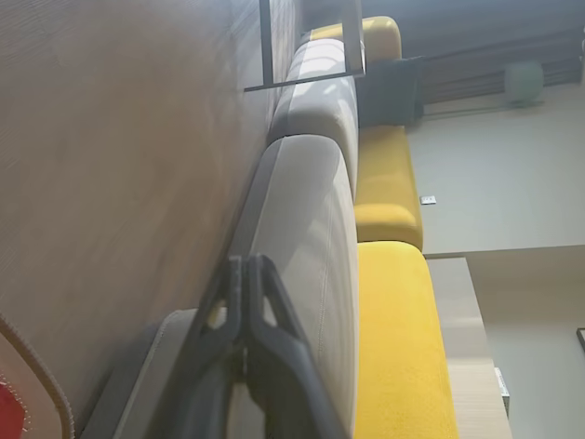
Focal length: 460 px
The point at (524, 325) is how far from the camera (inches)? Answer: 105 inches
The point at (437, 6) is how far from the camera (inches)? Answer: 149 inches
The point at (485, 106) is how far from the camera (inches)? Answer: 162 inches
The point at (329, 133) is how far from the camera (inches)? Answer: 81 inches
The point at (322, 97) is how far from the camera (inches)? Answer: 86 inches
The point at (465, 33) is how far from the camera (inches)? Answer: 153 inches
